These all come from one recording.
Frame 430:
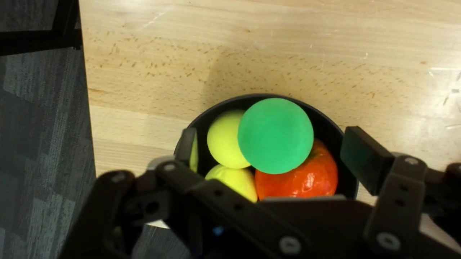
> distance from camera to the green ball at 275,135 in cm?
I'd say 19 cm.
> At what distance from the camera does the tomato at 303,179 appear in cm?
The tomato at 303,179 sits about 22 cm away.
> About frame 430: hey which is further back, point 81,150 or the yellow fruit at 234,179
Looks like point 81,150.
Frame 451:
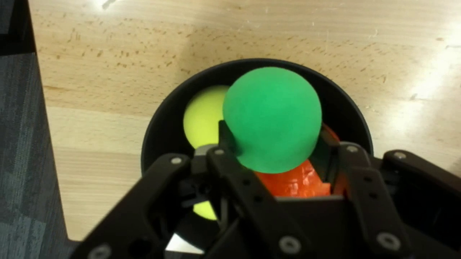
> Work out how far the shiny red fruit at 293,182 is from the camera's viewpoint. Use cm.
19 cm or so.
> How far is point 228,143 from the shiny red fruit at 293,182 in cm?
About 8 cm, straight-line.
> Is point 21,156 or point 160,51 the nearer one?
point 160,51
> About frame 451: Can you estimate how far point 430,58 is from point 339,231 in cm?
About 21 cm, straight-line.
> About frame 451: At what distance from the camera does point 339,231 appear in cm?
The depth is 8 cm.
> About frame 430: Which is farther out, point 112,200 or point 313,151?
It would be point 313,151.
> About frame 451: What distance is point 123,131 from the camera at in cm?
Close to 27 cm.
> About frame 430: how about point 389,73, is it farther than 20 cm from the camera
Yes
